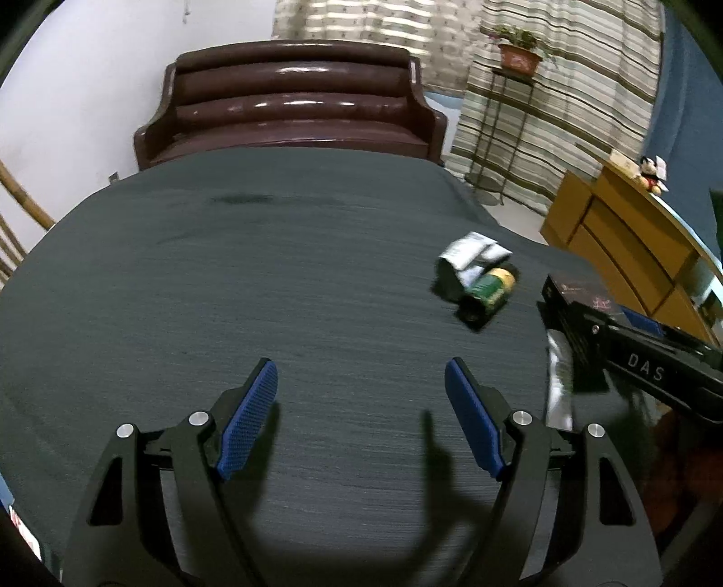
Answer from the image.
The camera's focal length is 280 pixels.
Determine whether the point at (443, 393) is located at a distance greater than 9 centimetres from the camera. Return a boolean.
true

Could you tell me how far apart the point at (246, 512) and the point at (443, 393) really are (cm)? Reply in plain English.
The segment joining the point at (246, 512) and the point at (443, 393) has a length of 12.0 centimetres.

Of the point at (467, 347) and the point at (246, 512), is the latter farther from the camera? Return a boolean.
false

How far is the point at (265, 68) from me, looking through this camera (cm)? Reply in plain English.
The range from the camera to the point at (265, 68) is 134.0 centimetres.

